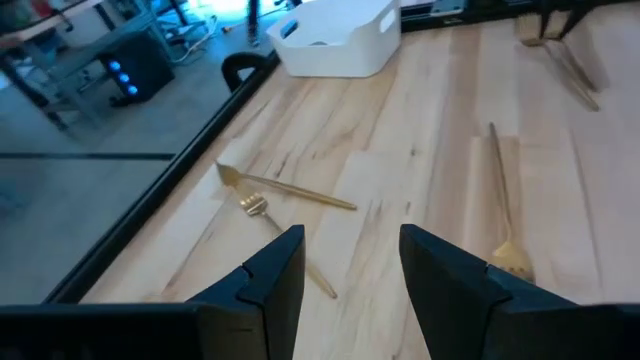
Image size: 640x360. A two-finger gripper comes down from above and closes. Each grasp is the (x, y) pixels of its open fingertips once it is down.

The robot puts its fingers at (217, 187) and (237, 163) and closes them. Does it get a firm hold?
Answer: Yes

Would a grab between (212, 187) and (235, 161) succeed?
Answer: Yes

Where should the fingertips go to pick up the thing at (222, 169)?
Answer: [[220, 183], [234, 166]]

